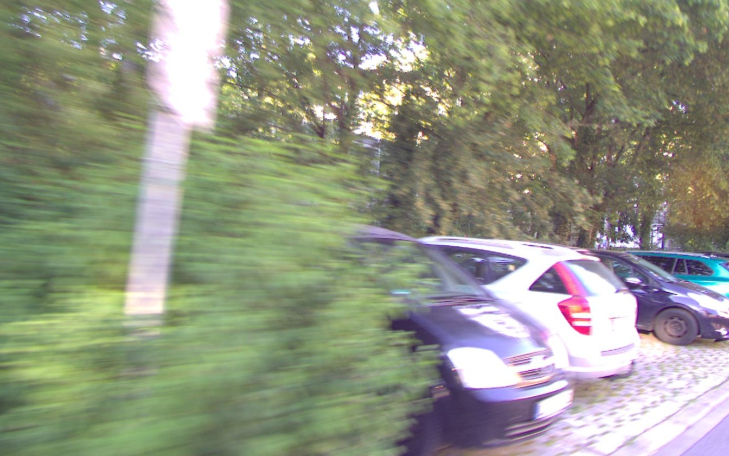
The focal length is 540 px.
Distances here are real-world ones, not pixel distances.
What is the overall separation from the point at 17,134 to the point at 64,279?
8.34ft

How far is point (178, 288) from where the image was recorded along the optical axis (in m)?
2.32

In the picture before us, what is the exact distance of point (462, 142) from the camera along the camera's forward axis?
10.6m

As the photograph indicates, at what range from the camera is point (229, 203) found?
295 centimetres

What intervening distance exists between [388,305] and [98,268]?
1611 mm

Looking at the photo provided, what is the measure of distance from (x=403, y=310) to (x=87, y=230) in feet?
6.89

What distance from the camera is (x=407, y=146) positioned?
10808mm

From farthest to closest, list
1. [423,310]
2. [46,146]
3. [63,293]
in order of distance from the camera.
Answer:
1. [46,146]
2. [423,310]
3. [63,293]

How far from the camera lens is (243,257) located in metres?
2.35

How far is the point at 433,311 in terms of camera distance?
3.67m

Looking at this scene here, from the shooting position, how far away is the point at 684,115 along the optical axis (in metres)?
15.7

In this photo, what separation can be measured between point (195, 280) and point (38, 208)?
4.80 ft

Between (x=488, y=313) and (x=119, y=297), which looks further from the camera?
(x=488, y=313)

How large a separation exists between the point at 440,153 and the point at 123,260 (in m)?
8.00

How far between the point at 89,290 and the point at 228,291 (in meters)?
0.88

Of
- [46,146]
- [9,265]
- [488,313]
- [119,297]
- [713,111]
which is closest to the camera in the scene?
[119,297]

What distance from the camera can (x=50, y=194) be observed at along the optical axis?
3421mm

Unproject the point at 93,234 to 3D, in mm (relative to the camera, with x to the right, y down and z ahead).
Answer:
(-1219, 25, 2328)

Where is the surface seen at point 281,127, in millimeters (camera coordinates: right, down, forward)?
(-523, -599, 3353)

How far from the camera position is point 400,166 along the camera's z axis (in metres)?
9.53

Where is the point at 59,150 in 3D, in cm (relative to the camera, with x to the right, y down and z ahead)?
(-269, -66, 458)

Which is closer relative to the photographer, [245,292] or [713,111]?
[245,292]
